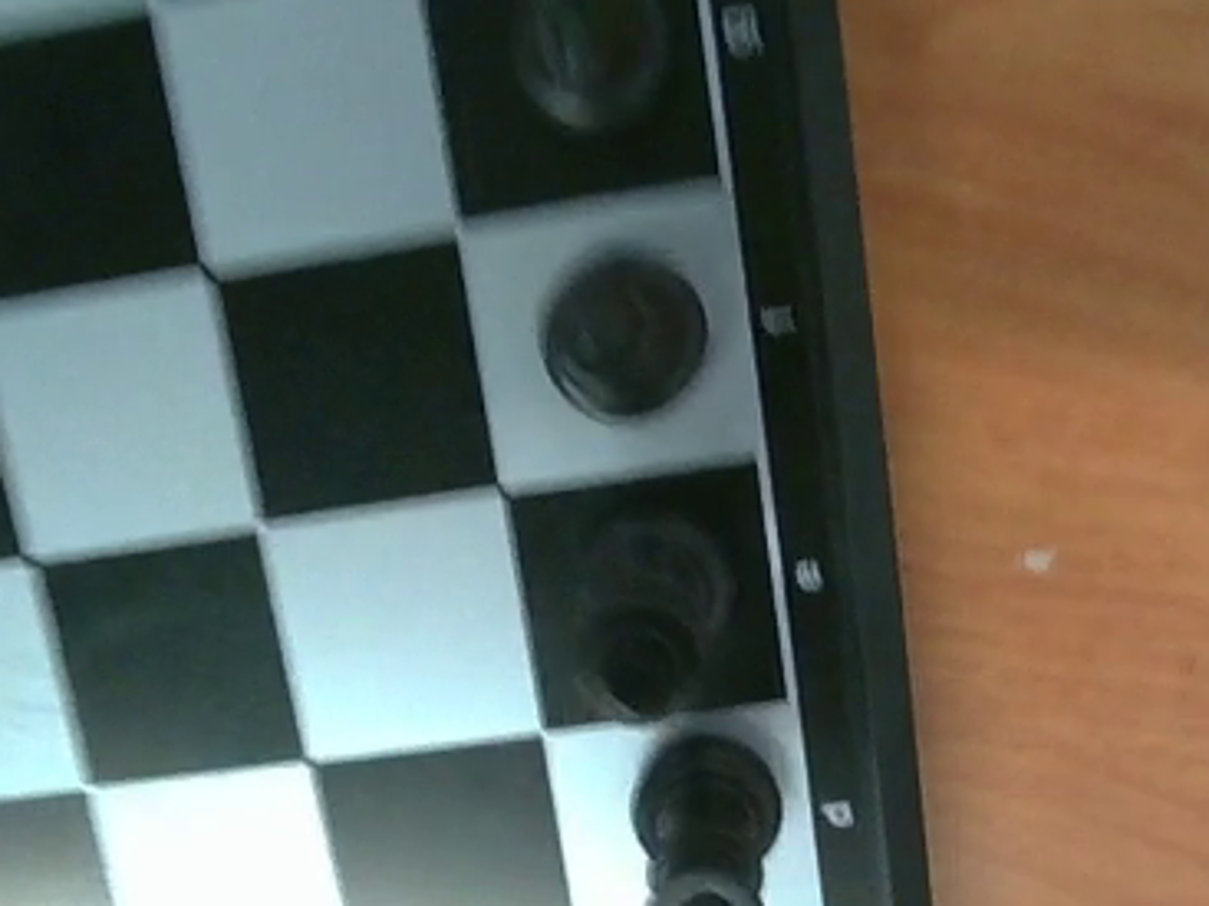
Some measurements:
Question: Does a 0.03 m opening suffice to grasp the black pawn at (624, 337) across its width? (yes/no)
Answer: yes

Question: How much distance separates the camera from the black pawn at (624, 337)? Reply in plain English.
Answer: By my estimate, the black pawn at (624, 337) is 0.150 m from the camera.

